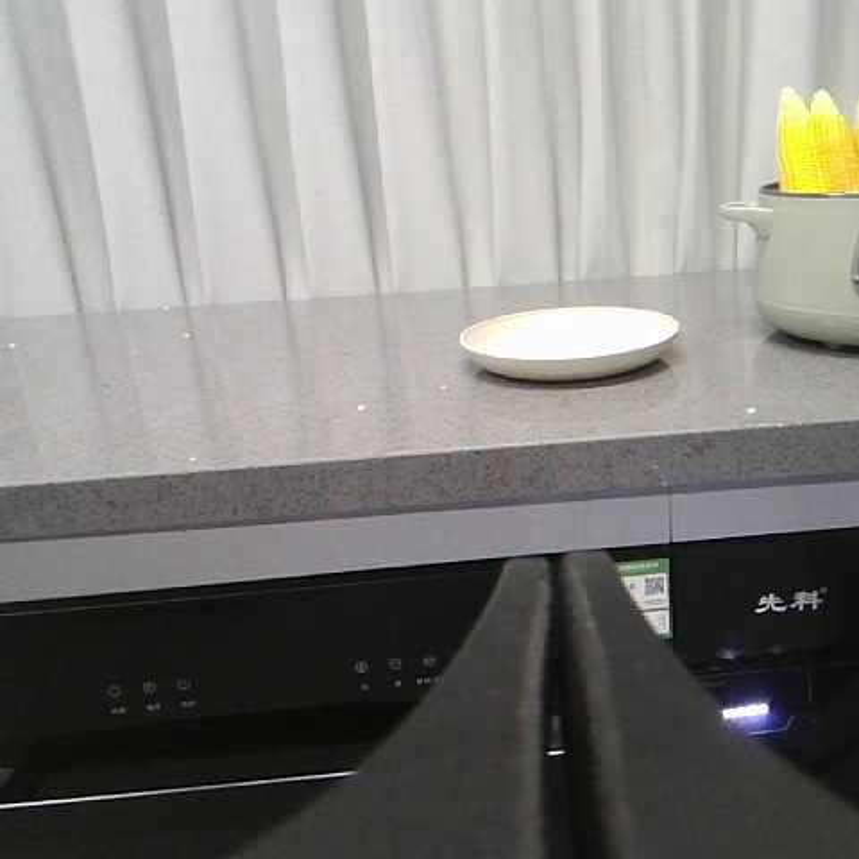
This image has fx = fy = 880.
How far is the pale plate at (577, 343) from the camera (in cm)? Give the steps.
Physical size ≈ 18.8 cm
Edge pixels: (462, 343), (668, 343)
Apparent size = 668 - 462 = 206 px
Depth = focal length × physical size / apparent size = 880 × 18.8 / 206 = 80.3 cm
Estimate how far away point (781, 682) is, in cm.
68.1
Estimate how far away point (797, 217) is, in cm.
75.0
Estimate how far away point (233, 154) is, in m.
1.151
